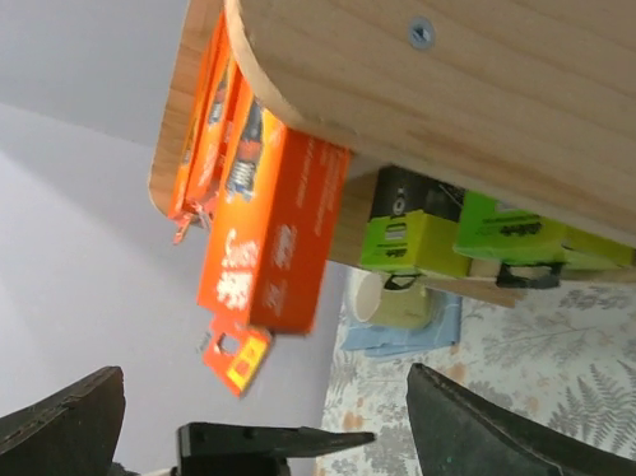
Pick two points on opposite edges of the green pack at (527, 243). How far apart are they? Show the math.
True size ≈ 9.3 cm
Edges: (460, 220), (598, 269)
Size in pixels = sqrt((598 - 460)^2 + (269 - 220)^2) = 146 px
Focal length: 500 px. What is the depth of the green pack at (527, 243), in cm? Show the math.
Distance = focal length * true size / size in pixels = 500 * 9.3 / 146 = 31.8 cm
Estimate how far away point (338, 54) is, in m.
0.146
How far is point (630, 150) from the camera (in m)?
0.181
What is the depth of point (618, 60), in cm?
17.6
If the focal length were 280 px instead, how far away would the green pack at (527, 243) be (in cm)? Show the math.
Distance = focal length * true size / size in pixels = 280 * 9.3 / 146 = 17.8 cm
